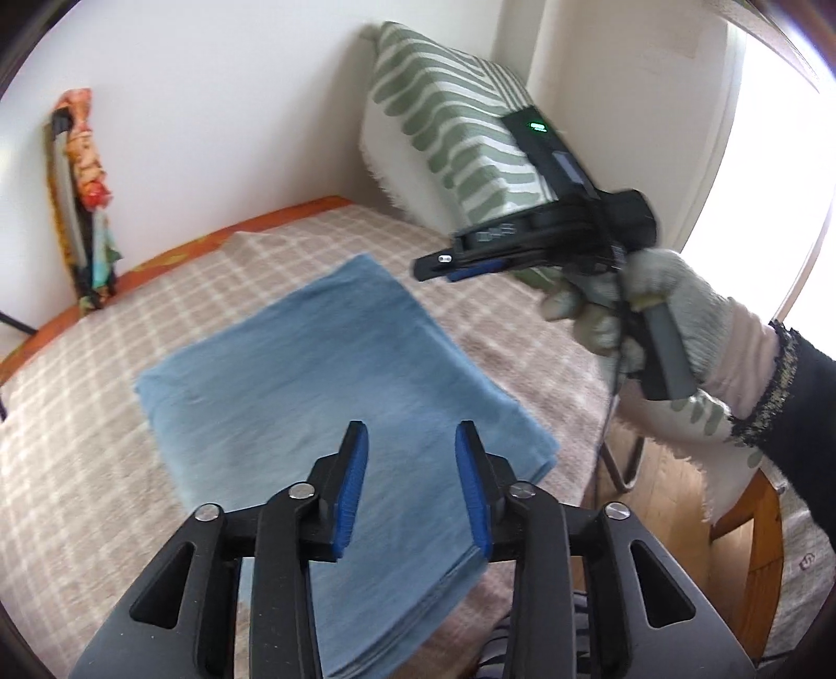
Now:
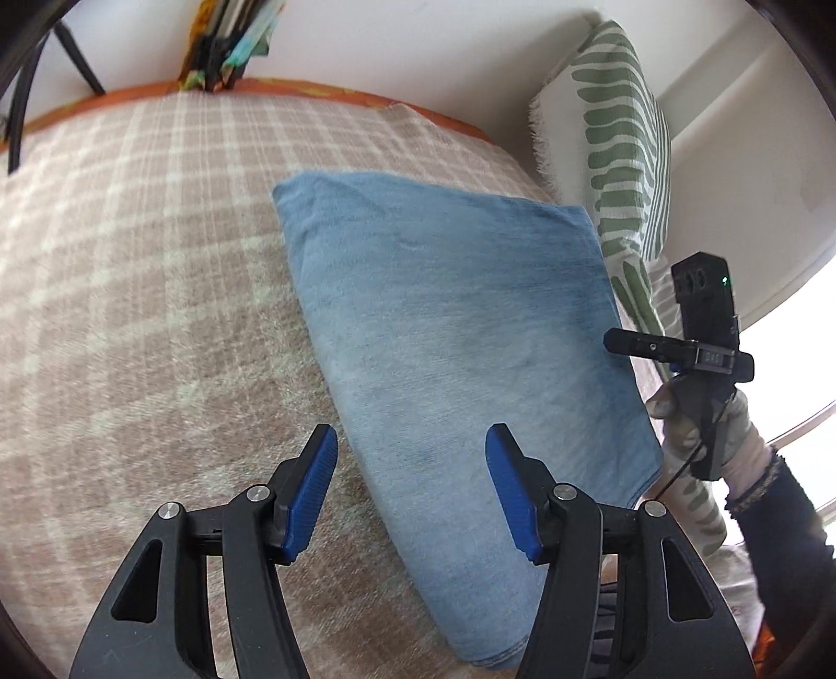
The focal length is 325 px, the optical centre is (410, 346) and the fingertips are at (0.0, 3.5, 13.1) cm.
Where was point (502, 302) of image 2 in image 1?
[279, 399]
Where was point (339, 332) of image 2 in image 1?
[183, 475]
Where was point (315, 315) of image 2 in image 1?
[172, 468]
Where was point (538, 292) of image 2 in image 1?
[323, 368]
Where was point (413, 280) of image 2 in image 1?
[201, 422]
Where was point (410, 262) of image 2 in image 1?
[198, 410]
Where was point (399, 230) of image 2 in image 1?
[187, 392]
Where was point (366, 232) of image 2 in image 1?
[170, 404]
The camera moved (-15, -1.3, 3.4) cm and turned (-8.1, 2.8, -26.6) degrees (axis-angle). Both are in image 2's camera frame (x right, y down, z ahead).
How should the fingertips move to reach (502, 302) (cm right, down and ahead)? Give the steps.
Match in image 1: (279, 399)
Lens distortion: small
With the camera's turn undone = (279, 399) rotated by (8.1, -2.8, 26.6) degrees = (261, 286)
Shift in x = 261 - 502 = -241 px
Pixels from centre = 261 - 410 = -149 px
Depth = (focal length * move right - pixels from centre * move ahead) / shift = (325 * (-15) - (-149) * 3.4) / (-241) = (-4875 - (-506.6)) / (-241) = -4368.4 / (-241) = 18.1 cm
Right of the camera ~ 5.3 cm
Down from the camera ~ -2.6 cm
From the fingertips = (right, down, depth) - fingertips = (5.3, -2.6, 18.1) - (0.0, 3.5, 13.1) = (5.3, -6.1, 5.0) cm
Between the fingers? no
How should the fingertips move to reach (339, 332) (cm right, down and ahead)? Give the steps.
Match in image 1: (183, 475)
Lens distortion: too large to triangulate
Depth ~ 13.4 cm
Right of the camera = (x - centre x) * depth / focal length = (339 - 410) * 13.4 / 325 = -2.9 cm
Down from the camera = (y - centre y) * depth / focal length = (332 - 346) * 13.4 / 325 = -0.6 cm
From the fingertips = (right, down, depth) - fingertips = (-2.9, -0.6, 13.4) - (0.0, 3.5, 13.1) = (-2.9, -4.1, 0.3) cm
Between the fingers? no
